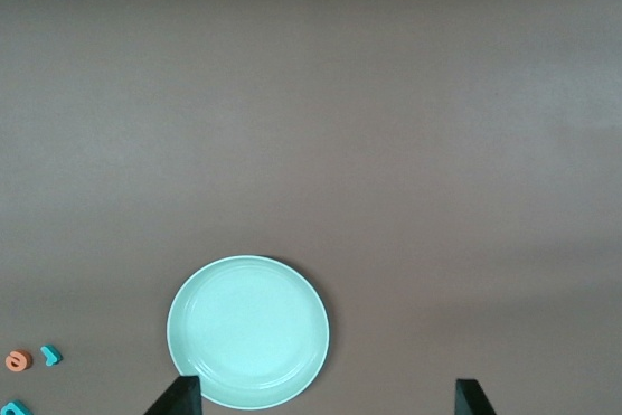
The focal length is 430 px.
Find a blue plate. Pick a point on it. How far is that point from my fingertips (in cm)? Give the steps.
Where the fingertips would meet: at (332, 388), depth ≈ 16.4 cm
Blue plate: at (247, 324), depth ≈ 55.3 cm
Forward = object depth - fingertip depth = 55.3 - 16.4 = 38.9 cm
Right of the fingertips ≈ -13.4 cm
Down from the fingertips ≈ 6.0 cm
Distance = sqrt(forward^2 + right^2 + down^2) = sqrt(38.9^2 + (-13.4)^2 + 6.0^2) = 41.6 cm
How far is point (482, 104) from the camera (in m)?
0.533
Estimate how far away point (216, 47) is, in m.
0.513
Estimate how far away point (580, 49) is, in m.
0.529
